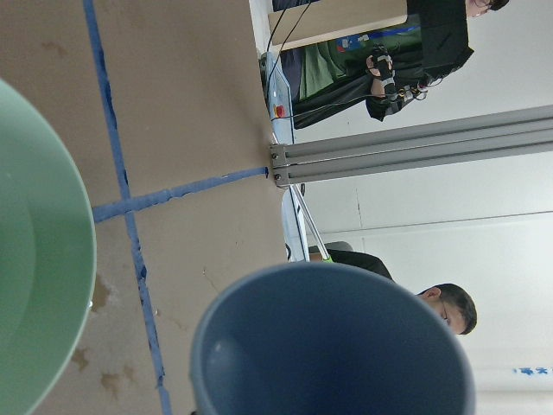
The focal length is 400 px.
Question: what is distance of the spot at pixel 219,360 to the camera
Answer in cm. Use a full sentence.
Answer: The spot at pixel 219,360 has a depth from the camera of 14.6 centimeters.

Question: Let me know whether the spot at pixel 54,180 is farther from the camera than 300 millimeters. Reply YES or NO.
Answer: NO

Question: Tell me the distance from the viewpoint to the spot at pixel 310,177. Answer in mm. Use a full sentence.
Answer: The range from the camera to the spot at pixel 310,177 is 612 millimeters.

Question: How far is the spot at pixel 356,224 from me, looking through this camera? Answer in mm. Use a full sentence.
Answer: The distance from the camera to the spot at pixel 356,224 is 2572 millimeters.

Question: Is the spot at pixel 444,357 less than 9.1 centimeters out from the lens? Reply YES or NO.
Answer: NO

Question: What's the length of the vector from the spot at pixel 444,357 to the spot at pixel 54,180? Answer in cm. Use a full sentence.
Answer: As the crow flies, the spot at pixel 444,357 to the spot at pixel 54,180 is 16.2 centimeters.

